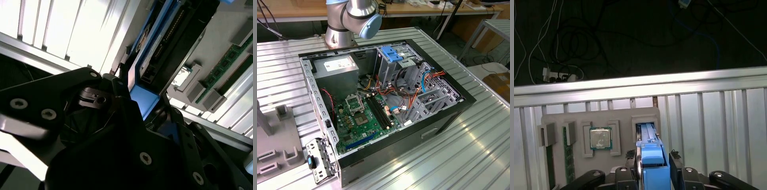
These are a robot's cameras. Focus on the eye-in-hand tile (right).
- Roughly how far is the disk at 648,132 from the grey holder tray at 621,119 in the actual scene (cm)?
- 8.9 cm
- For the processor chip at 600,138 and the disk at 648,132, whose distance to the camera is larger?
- The processor chip
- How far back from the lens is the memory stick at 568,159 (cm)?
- 25.1 cm
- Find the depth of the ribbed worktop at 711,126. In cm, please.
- 27.5 cm
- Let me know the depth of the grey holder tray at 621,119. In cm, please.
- 26.7 cm
